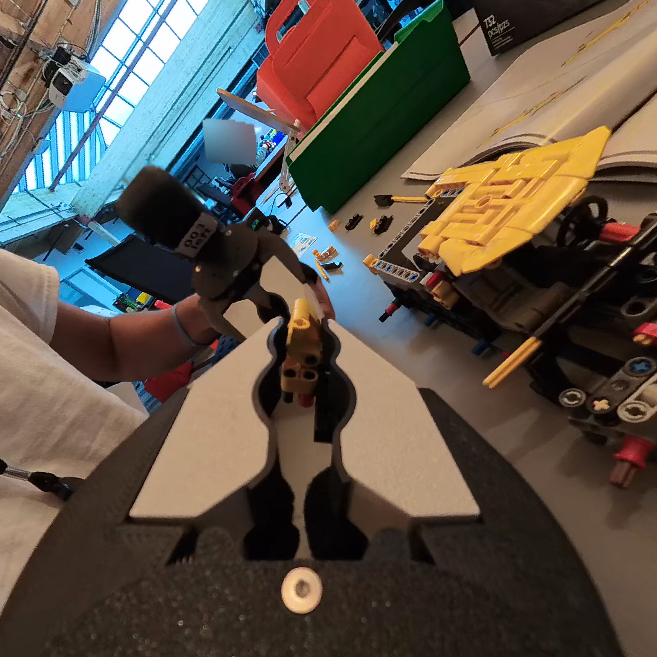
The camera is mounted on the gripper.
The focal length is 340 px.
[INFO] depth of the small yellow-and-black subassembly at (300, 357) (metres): 0.133
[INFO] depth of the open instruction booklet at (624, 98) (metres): 0.221
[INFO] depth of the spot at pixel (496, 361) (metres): 0.179
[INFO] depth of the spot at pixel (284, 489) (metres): 0.215
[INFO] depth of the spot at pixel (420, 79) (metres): 0.511
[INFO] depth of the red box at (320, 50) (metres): 0.947
